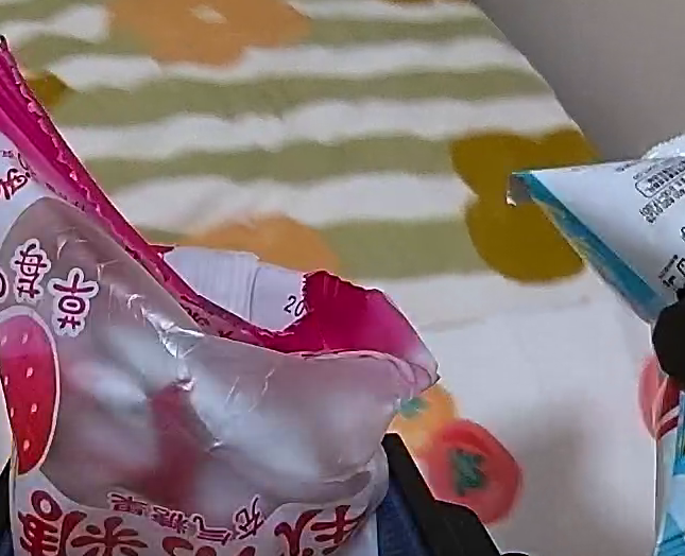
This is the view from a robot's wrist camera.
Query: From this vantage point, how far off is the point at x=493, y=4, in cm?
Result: It's about 118.7 cm away.
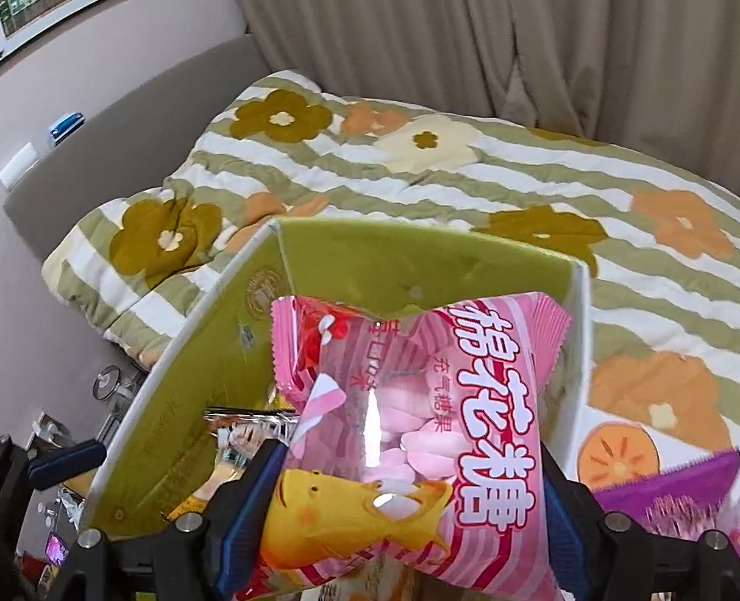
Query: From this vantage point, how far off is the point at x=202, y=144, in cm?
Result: It's about 92.5 cm away.
